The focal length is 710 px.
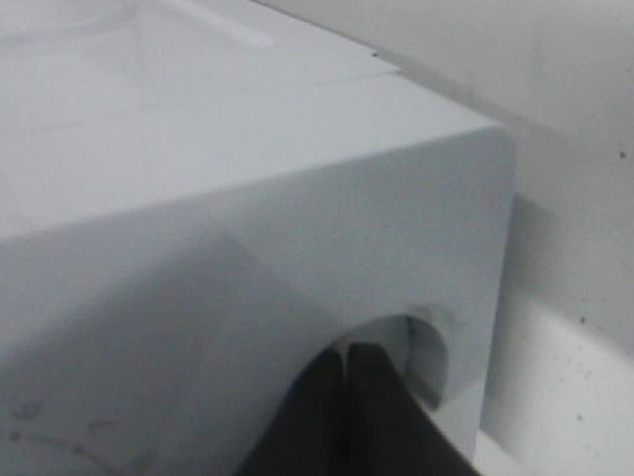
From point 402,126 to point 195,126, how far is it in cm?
3.1

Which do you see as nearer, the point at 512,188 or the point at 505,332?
the point at 512,188

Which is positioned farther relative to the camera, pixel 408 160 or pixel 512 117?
pixel 512 117

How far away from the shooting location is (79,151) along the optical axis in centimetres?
9.4

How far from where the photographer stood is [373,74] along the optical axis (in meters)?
0.131

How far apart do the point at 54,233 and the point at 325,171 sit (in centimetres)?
3.5

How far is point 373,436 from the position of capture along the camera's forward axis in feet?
0.287

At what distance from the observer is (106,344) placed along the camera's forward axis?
8.5cm

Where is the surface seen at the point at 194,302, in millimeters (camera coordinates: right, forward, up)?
(-15, 90, -8)

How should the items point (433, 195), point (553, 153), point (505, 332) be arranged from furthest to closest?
point (505, 332) → point (553, 153) → point (433, 195)

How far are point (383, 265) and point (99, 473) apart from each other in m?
0.047

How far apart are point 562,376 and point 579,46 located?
2.45 inches

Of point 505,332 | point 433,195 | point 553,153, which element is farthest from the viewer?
point 505,332

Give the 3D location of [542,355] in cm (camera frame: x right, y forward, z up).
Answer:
(4.5, 14.2, -2.3)

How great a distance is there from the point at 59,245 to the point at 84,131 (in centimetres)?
2.7

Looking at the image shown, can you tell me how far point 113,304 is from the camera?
0.084 meters

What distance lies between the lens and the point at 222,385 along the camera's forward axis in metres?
0.097

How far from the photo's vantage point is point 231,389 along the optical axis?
0.098 metres

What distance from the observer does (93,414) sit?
3.46 inches

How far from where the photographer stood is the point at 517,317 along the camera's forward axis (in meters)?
0.146

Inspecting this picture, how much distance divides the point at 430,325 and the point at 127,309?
0.174ft

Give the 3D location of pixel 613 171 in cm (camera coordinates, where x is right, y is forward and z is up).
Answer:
(4.9, 11.7, 1.1)

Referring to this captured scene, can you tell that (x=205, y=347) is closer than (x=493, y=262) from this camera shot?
Yes
